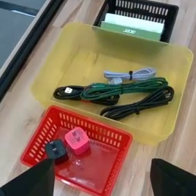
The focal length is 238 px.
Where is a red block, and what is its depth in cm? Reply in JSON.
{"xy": [78, 142], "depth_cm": 40.0}
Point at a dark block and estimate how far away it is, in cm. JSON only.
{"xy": [55, 150], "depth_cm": 39.3}
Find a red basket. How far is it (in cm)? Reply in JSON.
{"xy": [39, 141], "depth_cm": 40.9}
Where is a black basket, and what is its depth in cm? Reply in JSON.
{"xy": [136, 7], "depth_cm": 52.1}
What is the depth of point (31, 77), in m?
0.513
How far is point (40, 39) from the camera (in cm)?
55.6
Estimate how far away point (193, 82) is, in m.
0.480
